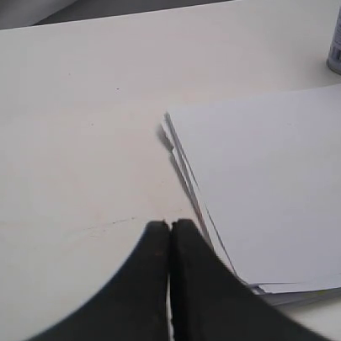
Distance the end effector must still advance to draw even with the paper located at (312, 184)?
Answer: Approx. 0.213 metres.
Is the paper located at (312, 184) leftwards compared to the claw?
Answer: Nope.
